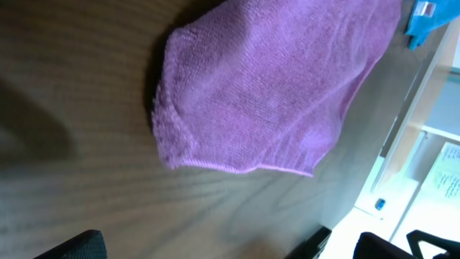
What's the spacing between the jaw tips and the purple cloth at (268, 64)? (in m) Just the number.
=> 0.129
